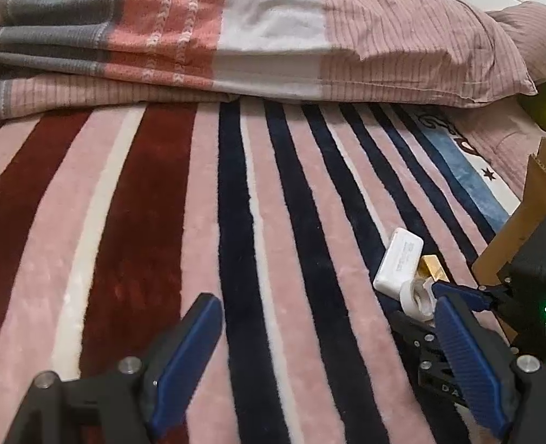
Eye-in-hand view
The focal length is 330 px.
From where this photo was taken, how far away is pixel (486, 87), in centimetres? Digits only.
49.0
Give me the direct distance from pixel (206, 434) to pixel (80, 348). [centimetres] Digits only.
10.3
i need the depth for pixel (155, 177)
[centimetres] Digits only.
33.0
How much distance separates the camera from pixel (80, 348), in centimetres? Digits only.
19.3
Order pixel (206, 434) and pixel (545, 235) by distance to the camera: which is closest?
pixel (545, 235)
Estimate, in the real 3D scene, the distance from pixel (486, 87) to pixel (258, 326). [centimetres] Digits only.
58.0
Is pixel (258, 326) in excess of 59 cm from the lens?
nope
Kindly provide the distance between pixel (155, 177) and pixel (545, 235). [centimetres] Digits only.
33.7
